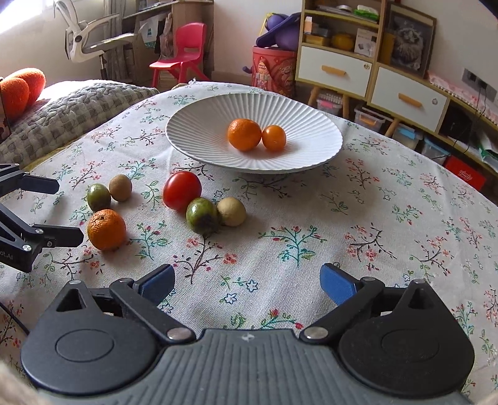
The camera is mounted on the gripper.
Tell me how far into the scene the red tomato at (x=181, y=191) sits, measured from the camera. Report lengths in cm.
19.4cm
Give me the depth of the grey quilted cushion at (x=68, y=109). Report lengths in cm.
31.5cm
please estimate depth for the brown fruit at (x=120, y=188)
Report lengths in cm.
20.7cm
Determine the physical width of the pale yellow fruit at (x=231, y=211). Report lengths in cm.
2.2cm
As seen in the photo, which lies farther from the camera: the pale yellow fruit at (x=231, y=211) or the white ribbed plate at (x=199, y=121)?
the white ribbed plate
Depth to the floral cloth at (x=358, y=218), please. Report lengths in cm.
21.2cm
